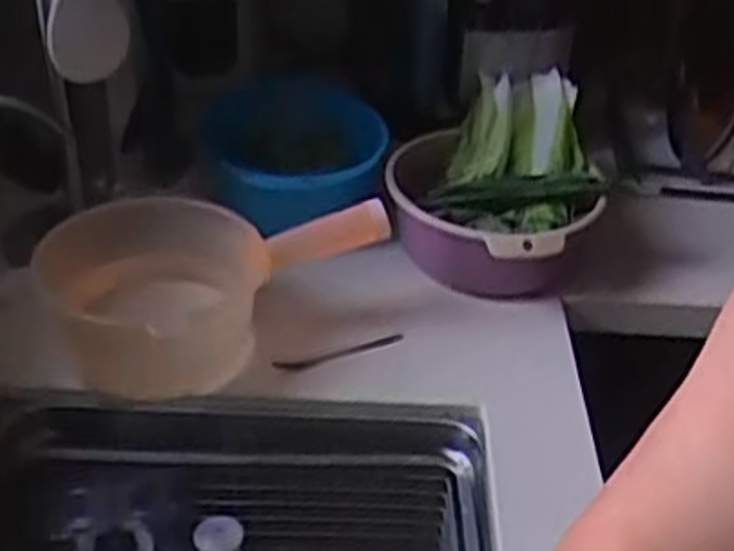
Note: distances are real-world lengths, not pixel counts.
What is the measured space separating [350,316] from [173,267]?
6.65 inches

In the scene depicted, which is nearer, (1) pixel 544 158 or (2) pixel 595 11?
(1) pixel 544 158

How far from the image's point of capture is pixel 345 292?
92.9 cm

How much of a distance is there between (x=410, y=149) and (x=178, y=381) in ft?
1.145

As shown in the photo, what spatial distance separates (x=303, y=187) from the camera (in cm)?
99.0

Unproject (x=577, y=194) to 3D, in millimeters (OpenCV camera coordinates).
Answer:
(202, -78, 977)

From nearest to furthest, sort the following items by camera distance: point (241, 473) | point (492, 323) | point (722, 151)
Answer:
point (241, 473) < point (492, 323) < point (722, 151)

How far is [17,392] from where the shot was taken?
87.6 cm

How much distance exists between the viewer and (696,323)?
1.055 meters

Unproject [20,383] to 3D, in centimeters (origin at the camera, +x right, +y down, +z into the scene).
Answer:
(-29.1, 9.1, 86.9)

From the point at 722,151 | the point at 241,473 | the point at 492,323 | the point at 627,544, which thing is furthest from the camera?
the point at 722,151

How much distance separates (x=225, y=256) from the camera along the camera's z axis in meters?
0.967

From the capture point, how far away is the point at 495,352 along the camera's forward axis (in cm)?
96.1

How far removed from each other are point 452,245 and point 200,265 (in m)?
0.240

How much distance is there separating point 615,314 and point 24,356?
1.824ft

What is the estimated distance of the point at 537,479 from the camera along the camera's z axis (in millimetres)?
1031

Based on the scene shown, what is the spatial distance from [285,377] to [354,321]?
8.9 centimetres

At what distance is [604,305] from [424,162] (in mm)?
231

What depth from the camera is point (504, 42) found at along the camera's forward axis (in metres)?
1.106

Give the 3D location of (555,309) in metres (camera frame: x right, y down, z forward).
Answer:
(0.182, 0.032, 0.980)

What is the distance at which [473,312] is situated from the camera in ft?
3.177

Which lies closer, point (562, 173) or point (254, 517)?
point (254, 517)
